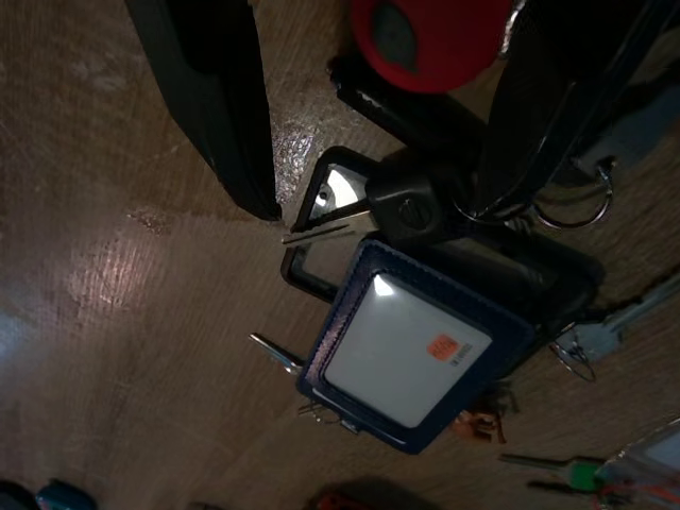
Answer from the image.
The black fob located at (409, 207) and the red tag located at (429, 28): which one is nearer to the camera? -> The red tag.
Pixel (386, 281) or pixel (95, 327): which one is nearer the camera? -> Pixel (386, 281).
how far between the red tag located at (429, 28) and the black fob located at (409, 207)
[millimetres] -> About 52 millimeters.
